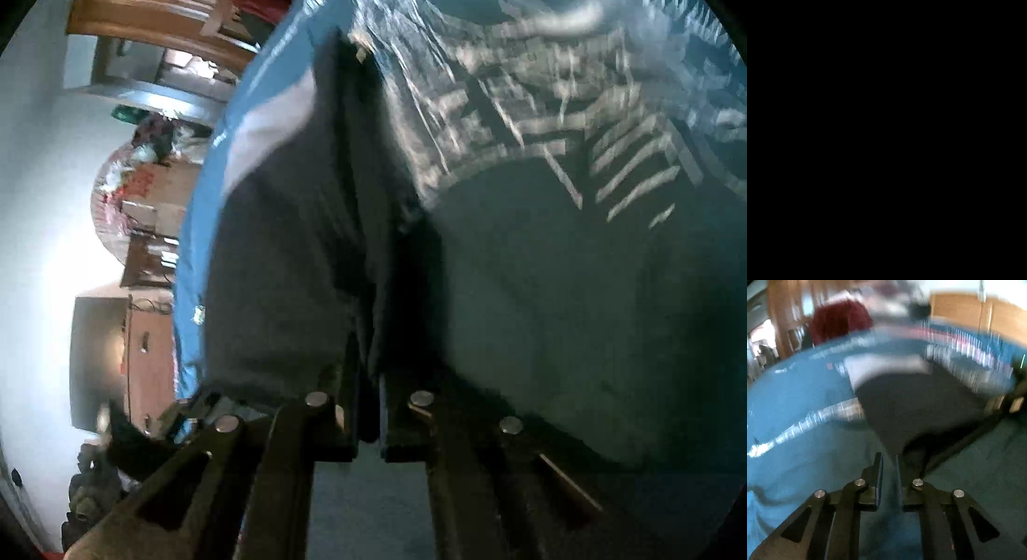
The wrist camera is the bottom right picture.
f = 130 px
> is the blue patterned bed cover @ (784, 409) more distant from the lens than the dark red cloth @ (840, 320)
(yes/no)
No
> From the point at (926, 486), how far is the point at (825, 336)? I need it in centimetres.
149.4 centimetres
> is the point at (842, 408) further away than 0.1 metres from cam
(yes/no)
Yes
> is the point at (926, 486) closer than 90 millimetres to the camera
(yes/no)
Yes
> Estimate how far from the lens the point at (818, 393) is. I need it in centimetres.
29.4 centimetres
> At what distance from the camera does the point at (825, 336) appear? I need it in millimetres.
1053 millimetres
